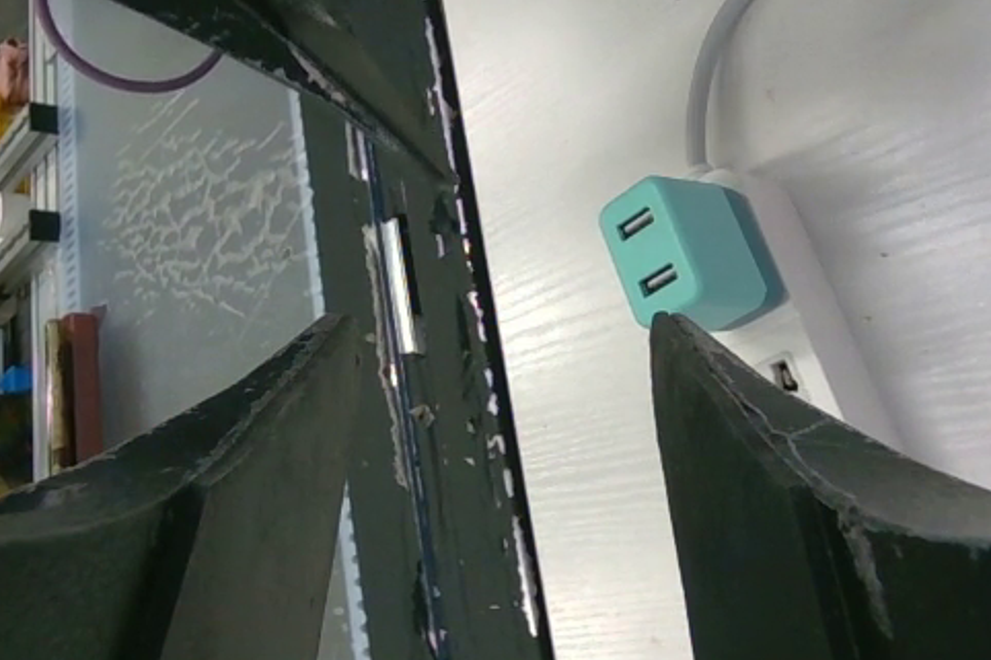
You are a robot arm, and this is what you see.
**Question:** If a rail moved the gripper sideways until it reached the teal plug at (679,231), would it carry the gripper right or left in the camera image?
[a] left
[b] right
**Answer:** b

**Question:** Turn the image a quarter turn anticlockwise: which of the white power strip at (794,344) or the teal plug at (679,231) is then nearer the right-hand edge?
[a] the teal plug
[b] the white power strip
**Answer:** b

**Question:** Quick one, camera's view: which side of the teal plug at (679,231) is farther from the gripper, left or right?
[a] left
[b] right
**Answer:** b

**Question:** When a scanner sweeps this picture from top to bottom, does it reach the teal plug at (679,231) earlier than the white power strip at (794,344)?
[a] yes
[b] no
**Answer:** a

